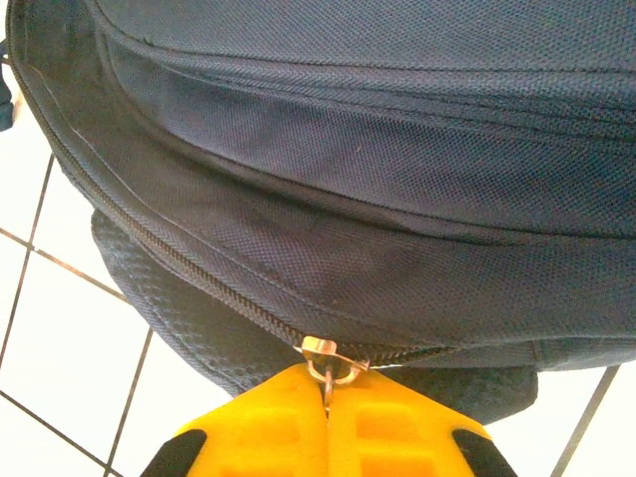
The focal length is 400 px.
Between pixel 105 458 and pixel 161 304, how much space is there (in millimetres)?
155

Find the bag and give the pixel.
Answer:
[349, 150]

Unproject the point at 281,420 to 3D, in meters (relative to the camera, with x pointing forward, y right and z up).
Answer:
(0.069, -0.007, -0.032)

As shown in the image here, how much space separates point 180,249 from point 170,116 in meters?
0.05

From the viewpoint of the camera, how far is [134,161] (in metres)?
0.14

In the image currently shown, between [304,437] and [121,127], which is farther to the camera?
[121,127]

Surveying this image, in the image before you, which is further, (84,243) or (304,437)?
(84,243)

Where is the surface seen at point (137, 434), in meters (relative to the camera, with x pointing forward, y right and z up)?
(0.219, -0.102, -0.111)

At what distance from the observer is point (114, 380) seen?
223 mm

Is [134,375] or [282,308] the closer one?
[282,308]

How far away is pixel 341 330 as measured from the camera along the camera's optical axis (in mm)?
98

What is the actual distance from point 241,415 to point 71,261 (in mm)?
208

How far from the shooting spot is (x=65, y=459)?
23.6 cm

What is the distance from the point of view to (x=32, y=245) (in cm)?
23.8

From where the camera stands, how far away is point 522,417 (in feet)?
0.52

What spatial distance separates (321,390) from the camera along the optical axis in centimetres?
7.7

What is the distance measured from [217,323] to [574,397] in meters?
0.14

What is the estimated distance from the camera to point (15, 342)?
0.25 metres
